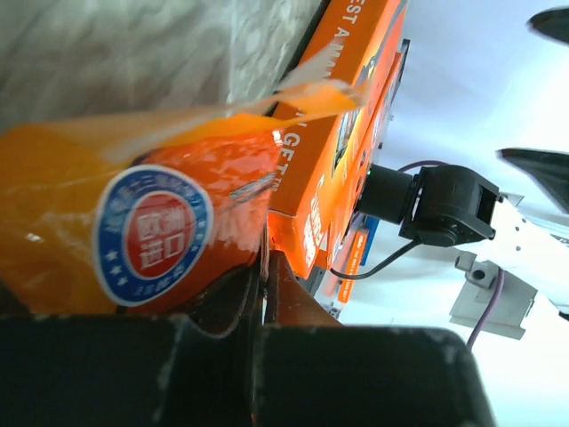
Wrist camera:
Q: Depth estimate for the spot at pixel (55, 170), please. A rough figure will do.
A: Looks like 54 mm.
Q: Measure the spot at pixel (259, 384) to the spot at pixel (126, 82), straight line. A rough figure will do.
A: About 64 mm, straight-line.
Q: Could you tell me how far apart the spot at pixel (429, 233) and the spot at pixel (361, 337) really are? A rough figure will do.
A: My estimate is 373 mm.
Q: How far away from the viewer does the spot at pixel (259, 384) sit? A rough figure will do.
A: I'd say 30 mm.
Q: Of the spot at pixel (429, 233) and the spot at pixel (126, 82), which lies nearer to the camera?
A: The spot at pixel (126, 82), it seems.
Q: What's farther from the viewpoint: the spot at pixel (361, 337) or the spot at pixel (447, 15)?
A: Probably the spot at pixel (447, 15).
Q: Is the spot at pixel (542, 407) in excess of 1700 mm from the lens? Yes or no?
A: No.
